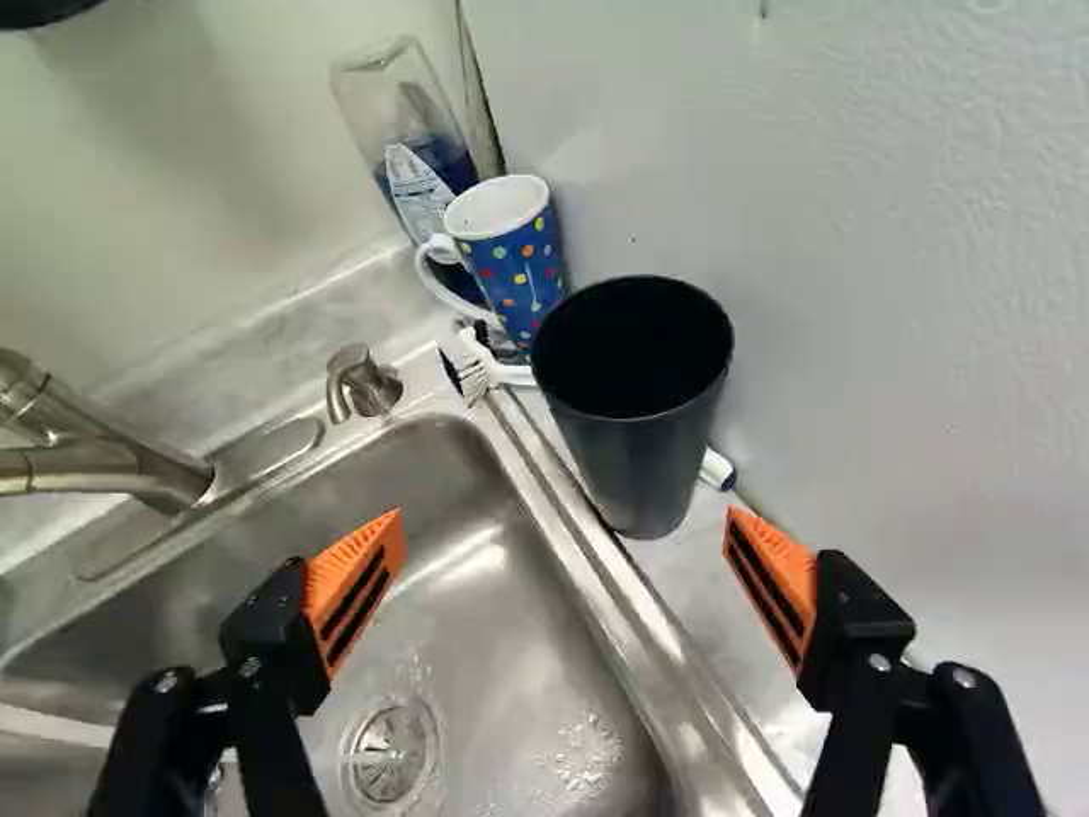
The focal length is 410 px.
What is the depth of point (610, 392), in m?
0.249
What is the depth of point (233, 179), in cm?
34.1
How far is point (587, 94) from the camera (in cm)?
22.4
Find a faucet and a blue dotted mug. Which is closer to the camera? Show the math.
Faucet: at (358, 378), depth ≈ 39.3 cm
Blue dotted mug: at (501, 234), depth ≈ 30.1 cm
Compare the depths: 30.1 < 39.3
Closer to the camera: blue dotted mug
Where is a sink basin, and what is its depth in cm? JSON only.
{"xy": [531, 685], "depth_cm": 43.7}
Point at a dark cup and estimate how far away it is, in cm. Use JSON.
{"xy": [633, 353], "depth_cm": 23.0}
